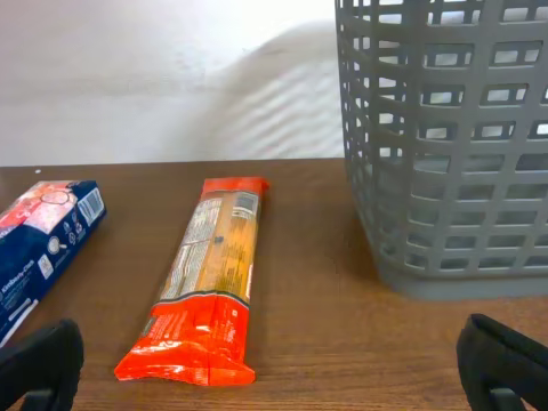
pixel <441, 376> compared to the white wall at pixel <142, 79>, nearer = pixel <441, 376>
pixel <206, 338> depth estimate (cm) = 26.6
more distant of pixel <332, 391> / pixel <211, 277> = pixel <211, 277>
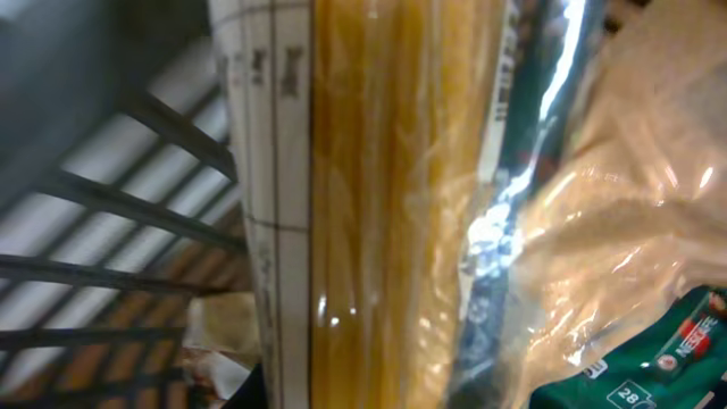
pixel <148, 103> compared to pixel <666, 334>, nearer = pixel <148, 103>
the green packet at pixel <670, 364> depth estimate (cm) = 18.8
more distant of pixel <303, 195> / pixel <237, 364> = pixel <237, 364>
